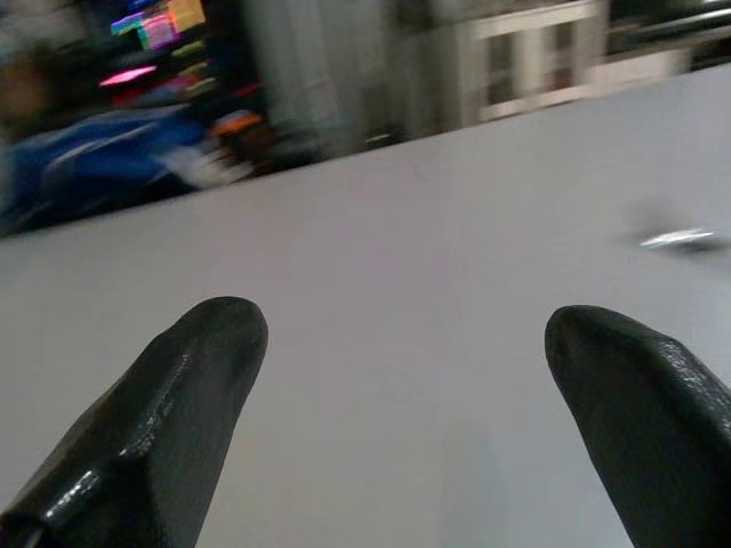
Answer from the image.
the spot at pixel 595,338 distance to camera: 0.09 meters
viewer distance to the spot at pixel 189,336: 0.08 meters
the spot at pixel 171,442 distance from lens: 0.06 meters
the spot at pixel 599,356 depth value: 0.08 meters
